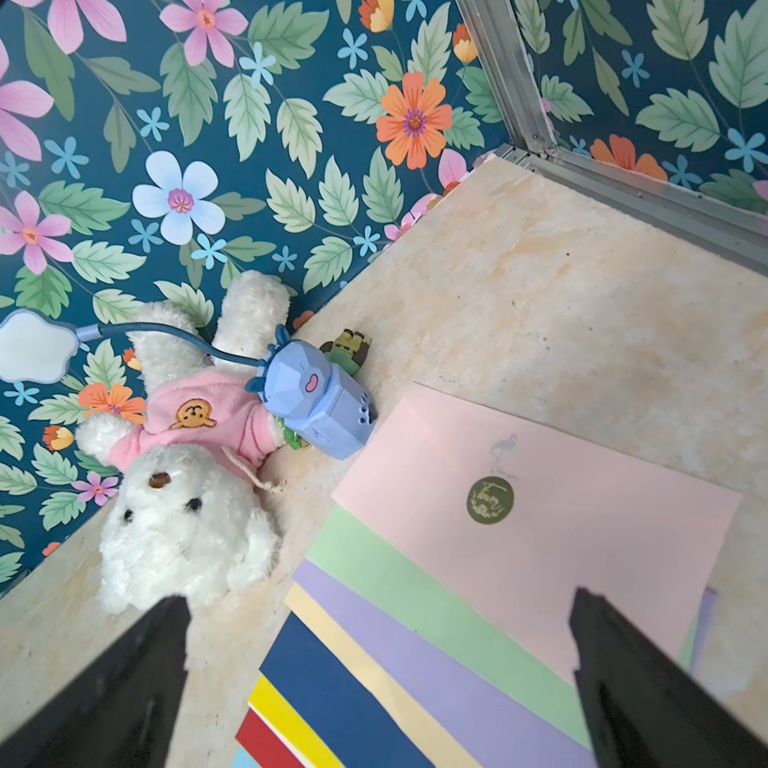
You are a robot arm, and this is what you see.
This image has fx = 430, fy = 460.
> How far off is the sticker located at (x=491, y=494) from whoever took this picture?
271 mm
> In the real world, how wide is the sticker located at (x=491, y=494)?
29 mm
